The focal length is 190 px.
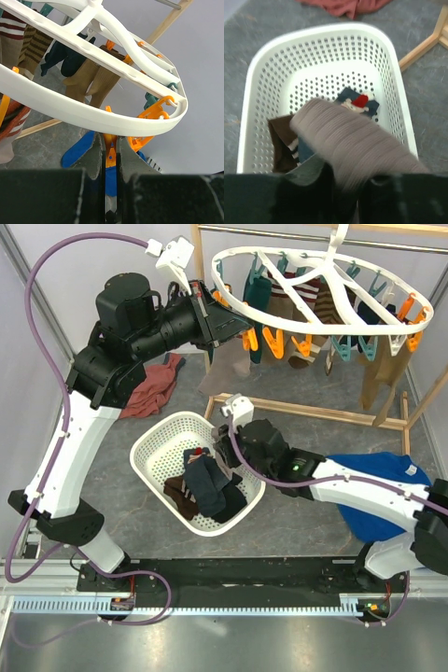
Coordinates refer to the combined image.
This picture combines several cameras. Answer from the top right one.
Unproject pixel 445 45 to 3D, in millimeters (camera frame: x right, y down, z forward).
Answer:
(208, -126, 350)

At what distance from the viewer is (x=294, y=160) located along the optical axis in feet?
1.048

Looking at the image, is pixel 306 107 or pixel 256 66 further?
pixel 256 66

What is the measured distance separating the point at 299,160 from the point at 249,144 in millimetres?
78

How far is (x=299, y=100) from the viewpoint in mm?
383

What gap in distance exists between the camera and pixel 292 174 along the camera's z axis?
0.254 feet

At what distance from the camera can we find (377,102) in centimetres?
33.7

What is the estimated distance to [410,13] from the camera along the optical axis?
39.8 centimetres

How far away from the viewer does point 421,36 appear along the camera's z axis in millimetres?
376

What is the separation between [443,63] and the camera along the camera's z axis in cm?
34.8

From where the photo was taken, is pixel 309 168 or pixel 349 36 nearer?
pixel 309 168

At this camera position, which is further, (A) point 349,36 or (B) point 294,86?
(B) point 294,86

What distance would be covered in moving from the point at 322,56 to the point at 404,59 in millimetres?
154

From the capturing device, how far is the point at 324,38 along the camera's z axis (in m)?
0.334

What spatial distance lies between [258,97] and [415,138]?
0.275 meters

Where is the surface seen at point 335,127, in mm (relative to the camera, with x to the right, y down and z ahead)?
(0, 7, 92)

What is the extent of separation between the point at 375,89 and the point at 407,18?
0.179 metres

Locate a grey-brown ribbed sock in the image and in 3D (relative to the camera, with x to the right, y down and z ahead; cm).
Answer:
(354, 147), at (0.8, 1.6, 8.7)
